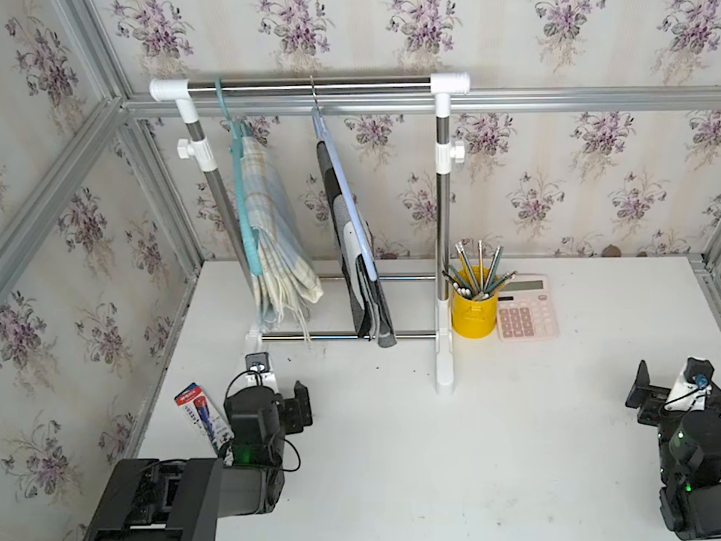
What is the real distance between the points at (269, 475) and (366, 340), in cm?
30.4
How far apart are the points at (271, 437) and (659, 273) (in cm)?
91.2
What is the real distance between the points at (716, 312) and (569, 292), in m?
0.313
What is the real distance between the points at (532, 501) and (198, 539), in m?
0.554
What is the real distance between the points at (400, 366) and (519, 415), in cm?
24.6
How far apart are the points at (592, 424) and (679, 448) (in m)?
0.290
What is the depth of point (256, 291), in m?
0.875
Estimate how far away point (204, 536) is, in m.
0.477
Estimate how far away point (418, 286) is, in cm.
115.9
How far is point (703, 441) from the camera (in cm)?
68.9
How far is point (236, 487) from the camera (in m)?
0.609
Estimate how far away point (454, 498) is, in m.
0.875
